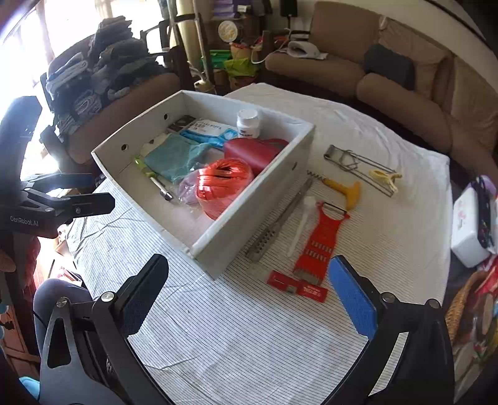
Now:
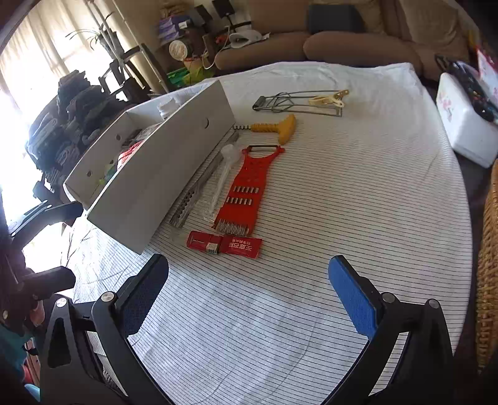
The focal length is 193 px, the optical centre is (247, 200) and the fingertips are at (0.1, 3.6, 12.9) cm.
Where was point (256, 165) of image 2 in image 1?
[329, 225]
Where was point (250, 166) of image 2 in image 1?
[324, 225]
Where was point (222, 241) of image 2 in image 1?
[298, 285]
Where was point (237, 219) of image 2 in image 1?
[313, 270]
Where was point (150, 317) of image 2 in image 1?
[219, 338]
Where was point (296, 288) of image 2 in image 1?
[344, 326]
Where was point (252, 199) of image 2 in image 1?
[325, 257]
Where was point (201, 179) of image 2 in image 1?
[280, 220]
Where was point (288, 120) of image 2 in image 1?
[355, 187]
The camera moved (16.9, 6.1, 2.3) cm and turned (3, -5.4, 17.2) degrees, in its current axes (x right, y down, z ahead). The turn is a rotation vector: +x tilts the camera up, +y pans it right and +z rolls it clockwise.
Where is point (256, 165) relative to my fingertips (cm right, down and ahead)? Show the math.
In image 1: (329, 225)
Lens distortion: too large to triangulate
Depth by eye ~ 27.5 cm
Right of the camera = (x - centre x) * depth / focal length = (256 - 247) * 27.5 / 193 = 1.3 cm
Down from the camera = (y - centre y) * depth / focal length = (165 - 200) * 27.5 / 193 = -5.0 cm
From the fingertips = (right, down, depth) - fingertips = (1.3, -5.0, 27.5) - (0.1, 3.6, 12.9) = (1.2, -8.6, 14.6) cm
Would the fingertips close on that exact spot? no
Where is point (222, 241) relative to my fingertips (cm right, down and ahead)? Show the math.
In image 1: (298, 285)
Lens distortion: too large to triangulate
Depth by eye ~ 22.5 cm
Right of the camera = (x - centre x) * depth / focal length = (222 - 247) * 22.5 / 193 = -2.9 cm
Down from the camera = (y - centre y) * depth / focal length = (241 - 200) * 22.5 / 193 = 4.8 cm
From the fingertips = (right, down, depth) - fingertips = (-2.9, 4.8, 22.5) - (0.1, 3.6, 12.9) = (-3.0, 1.2, 9.6) cm
Would the fingertips close on that exact spot? no
